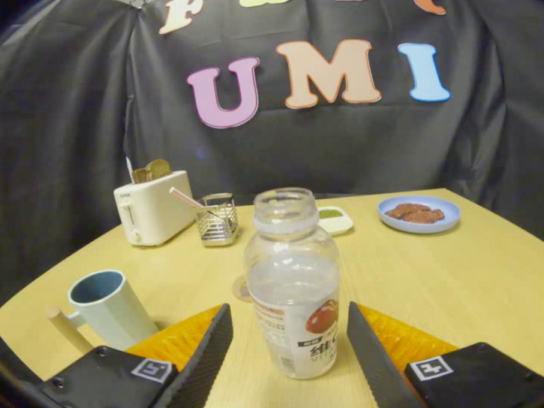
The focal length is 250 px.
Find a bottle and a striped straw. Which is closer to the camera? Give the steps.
Bottle: at (293, 273), depth ≈ 13.0 cm
Striped straw: at (175, 192), depth ≈ 39.8 cm
Comparison: 13.0 < 39.8
Closer to the camera: bottle
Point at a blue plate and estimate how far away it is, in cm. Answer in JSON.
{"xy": [436, 204], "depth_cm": 50.8}
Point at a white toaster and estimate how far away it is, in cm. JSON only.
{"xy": [156, 215], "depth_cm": 47.5}
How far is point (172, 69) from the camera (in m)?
0.759
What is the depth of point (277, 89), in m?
0.746
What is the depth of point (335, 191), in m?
0.841
